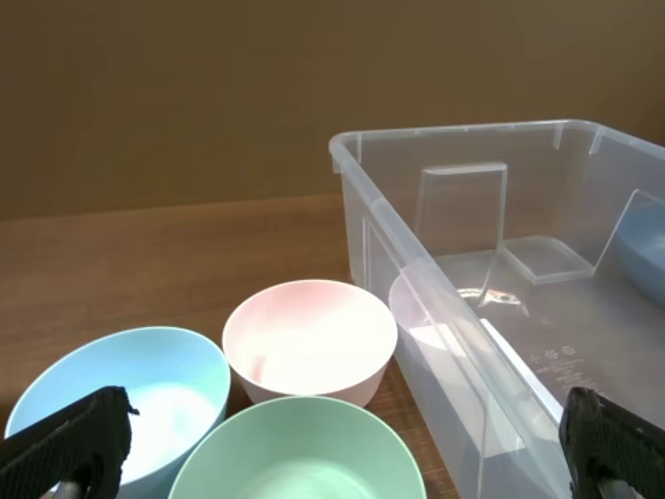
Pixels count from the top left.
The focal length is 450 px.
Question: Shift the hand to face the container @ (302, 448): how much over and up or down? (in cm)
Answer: left: 2.7 centimeters; down: 14.5 centimeters

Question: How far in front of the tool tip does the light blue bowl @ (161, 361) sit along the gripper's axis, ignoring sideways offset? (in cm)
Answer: 17.6 centimeters

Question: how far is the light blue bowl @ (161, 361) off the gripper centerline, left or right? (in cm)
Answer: left: 13.1 centimeters

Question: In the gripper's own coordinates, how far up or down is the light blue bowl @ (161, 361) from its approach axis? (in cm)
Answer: down: 13.5 centimeters

